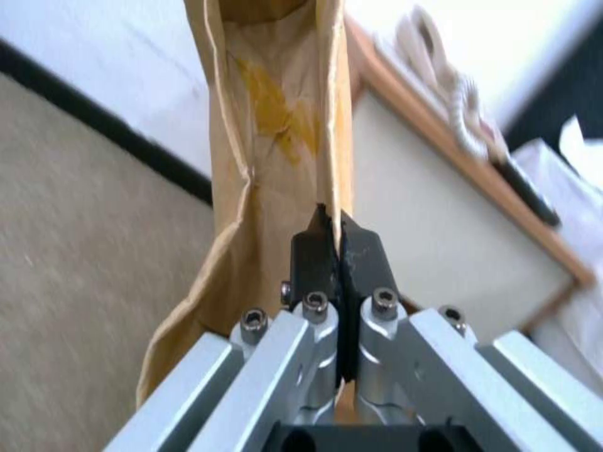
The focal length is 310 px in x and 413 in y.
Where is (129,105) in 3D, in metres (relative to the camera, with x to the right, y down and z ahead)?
(-0.370, -0.196, 0.656)

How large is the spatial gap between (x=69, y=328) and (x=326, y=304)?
1.632 feet

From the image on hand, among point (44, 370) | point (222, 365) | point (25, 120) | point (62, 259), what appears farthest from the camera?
point (25, 120)

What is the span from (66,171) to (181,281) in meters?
0.266

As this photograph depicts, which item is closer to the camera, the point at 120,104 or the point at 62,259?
the point at 62,259

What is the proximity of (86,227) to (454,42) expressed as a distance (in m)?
0.722

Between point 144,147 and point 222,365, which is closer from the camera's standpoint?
point 222,365

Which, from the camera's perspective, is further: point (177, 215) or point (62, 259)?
point (177, 215)

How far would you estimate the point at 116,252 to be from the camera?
54.9 cm

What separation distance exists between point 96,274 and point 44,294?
7.1 centimetres

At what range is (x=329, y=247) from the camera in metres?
0.118

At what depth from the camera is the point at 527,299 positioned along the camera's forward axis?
417 millimetres

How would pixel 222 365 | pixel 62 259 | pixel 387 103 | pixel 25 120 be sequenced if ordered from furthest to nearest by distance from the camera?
pixel 25 120 → pixel 62 259 → pixel 387 103 → pixel 222 365

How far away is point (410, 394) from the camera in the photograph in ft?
0.267

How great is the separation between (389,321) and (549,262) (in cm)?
41.1

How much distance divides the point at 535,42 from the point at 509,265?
0.391 meters

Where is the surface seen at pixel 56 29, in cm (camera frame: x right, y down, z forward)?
(-47.5, -28.6, 59.2)

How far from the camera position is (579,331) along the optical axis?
1.301ft

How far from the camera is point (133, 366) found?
18.11 inches

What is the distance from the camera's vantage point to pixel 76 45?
23.78 inches

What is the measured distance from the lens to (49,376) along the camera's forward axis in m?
0.397

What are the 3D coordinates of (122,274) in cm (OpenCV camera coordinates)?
(-31.3, 6.2, 53.4)

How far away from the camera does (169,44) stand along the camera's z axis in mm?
599
